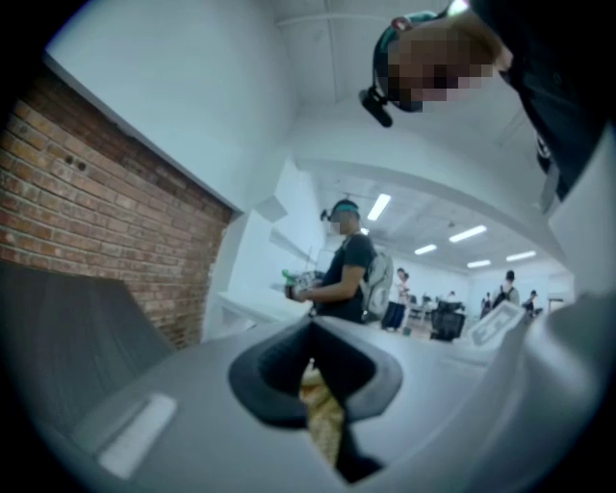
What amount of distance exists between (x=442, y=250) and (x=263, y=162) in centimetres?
714.3

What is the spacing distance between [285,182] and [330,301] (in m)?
1.051

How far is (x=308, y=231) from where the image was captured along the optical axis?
3160 mm

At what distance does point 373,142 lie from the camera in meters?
1.177

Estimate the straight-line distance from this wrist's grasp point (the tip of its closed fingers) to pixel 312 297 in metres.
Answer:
0.674

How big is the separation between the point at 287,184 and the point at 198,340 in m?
1.605

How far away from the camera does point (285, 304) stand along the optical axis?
3.668ft

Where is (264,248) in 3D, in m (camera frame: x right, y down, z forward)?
(-0.456, 0.012, 1.422)

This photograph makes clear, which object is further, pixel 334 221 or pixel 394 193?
pixel 394 193

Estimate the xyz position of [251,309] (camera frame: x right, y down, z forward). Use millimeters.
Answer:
(-350, 376, 806)

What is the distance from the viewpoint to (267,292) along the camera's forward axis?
1383mm

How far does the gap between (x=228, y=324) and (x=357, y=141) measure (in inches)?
80.59

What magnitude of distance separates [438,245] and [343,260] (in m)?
6.023

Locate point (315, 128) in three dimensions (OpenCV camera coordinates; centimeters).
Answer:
(6.2, -129.4, 130.9)

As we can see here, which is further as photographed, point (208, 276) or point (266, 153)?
point (266, 153)

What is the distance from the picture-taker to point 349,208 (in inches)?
35.83

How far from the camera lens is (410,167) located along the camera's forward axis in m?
1.080

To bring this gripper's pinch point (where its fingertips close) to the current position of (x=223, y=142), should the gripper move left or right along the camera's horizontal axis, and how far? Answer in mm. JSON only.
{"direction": "left", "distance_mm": 543}

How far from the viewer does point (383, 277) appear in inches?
30.03

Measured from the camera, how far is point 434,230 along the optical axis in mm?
3694

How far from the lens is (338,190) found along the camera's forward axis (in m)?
3.261

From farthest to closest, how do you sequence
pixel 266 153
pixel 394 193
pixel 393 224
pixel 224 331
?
pixel 393 224 > pixel 394 193 > pixel 266 153 > pixel 224 331

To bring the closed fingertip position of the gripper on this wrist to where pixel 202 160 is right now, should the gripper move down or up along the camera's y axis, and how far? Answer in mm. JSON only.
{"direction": "up", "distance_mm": 539}

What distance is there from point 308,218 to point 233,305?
7.912 feet

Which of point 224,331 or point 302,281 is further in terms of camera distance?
point 224,331

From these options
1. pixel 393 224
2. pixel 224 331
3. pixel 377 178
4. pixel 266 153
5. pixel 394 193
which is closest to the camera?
pixel 224 331

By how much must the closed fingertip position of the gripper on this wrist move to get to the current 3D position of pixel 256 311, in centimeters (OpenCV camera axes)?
(-32.5, 33.0, 68.9)
